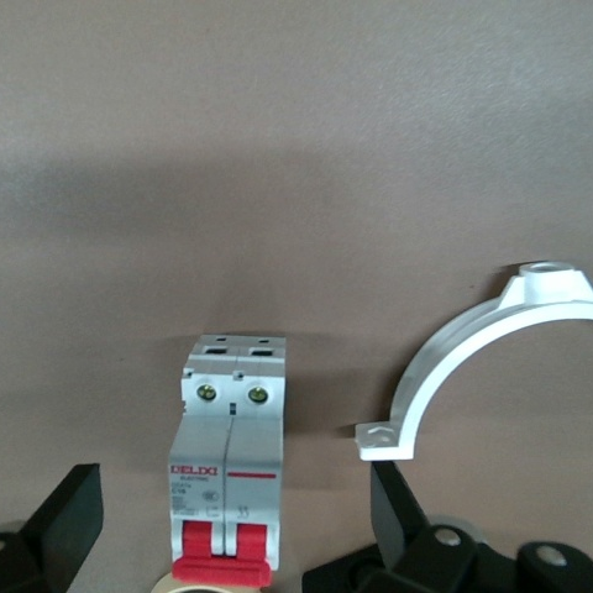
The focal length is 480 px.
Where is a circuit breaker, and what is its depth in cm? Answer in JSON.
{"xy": [229, 488], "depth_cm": 14.8}
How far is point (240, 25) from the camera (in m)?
0.167
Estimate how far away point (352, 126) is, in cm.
17.5
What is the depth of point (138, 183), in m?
0.186
